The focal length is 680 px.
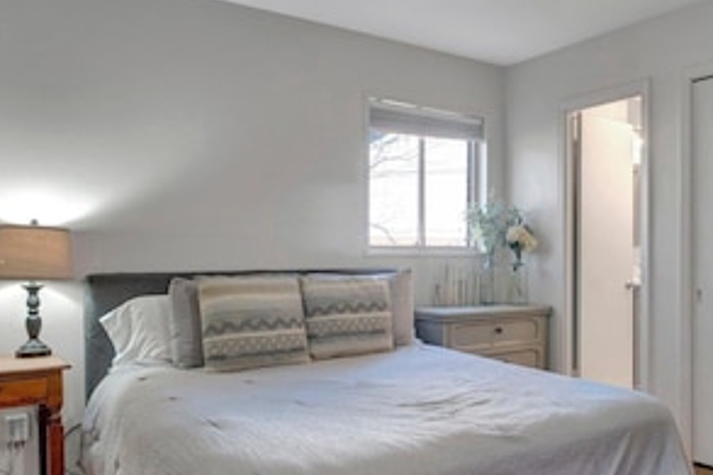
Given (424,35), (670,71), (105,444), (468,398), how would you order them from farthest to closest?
(424,35) > (670,71) > (105,444) > (468,398)

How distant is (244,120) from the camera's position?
400 cm

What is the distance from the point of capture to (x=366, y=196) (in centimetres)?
432

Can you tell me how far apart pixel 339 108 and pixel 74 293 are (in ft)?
5.68

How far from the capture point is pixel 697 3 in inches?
133

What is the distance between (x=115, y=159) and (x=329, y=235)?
3.86ft

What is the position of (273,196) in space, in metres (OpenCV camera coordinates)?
(-0.42, -0.23, 4.06)

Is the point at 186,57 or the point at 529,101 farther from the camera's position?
the point at 529,101

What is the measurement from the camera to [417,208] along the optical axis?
459 centimetres

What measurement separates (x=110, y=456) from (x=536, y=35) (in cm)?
318

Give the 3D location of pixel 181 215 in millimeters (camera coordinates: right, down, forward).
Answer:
(-856, -110, 3840)

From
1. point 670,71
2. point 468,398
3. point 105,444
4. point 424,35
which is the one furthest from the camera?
point 424,35

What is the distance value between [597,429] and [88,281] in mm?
2527

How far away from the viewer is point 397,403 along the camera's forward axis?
2371mm

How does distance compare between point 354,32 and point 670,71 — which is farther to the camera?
point 354,32

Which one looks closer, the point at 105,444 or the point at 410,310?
the point at 105,444

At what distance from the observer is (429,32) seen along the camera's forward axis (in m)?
4.21

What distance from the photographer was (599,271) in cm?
440

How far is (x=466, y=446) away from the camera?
1890 mm

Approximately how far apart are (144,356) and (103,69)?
1.43 meters

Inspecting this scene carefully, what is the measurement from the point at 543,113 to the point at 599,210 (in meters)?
0.77

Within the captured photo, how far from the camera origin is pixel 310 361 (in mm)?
3267

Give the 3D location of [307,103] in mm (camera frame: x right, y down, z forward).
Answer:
(-239, -783, 4164)
